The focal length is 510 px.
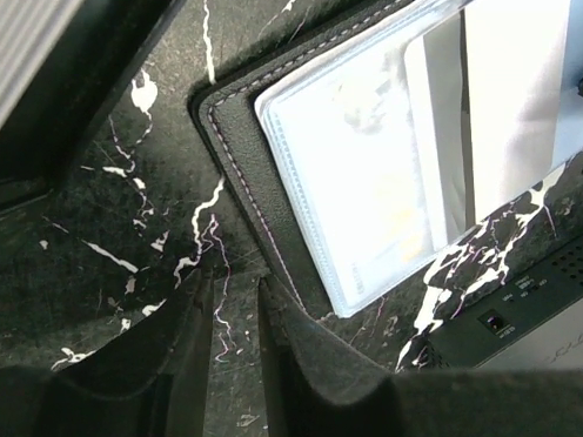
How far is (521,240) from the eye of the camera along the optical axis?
236mm

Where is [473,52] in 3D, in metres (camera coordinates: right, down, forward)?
(0.047, -0.044, 0.139)

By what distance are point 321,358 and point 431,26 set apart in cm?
8.7

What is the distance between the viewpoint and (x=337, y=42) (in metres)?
0.121

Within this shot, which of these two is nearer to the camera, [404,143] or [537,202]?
[404,143]

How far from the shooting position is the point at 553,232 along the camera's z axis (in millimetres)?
248

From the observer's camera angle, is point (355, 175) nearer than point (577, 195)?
Yes

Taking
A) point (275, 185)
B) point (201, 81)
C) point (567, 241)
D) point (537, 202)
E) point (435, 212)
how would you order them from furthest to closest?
point (567, 241) → point (537, 202) → point (435, 212) → point (275, 185) → point (201, 81)

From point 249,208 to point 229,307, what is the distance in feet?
0.131

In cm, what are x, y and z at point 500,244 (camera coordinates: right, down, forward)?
(9.0, 1.1, 23.0)

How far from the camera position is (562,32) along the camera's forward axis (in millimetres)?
155

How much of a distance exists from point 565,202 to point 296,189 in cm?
15.8

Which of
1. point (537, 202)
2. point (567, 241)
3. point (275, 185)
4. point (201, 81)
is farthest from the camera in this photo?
point (567, 241)

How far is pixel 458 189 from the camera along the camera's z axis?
169mm

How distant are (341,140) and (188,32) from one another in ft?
0.152

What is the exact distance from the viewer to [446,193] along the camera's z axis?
6.57 inches

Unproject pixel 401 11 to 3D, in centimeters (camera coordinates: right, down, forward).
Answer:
(2.6, -4.9, 12.3)

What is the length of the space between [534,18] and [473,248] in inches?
3.98

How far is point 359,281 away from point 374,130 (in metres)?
0.057

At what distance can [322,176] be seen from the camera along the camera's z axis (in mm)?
135

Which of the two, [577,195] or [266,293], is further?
[577,195]

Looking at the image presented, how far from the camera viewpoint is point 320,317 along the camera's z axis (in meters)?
0.190

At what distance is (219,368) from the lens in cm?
17.9
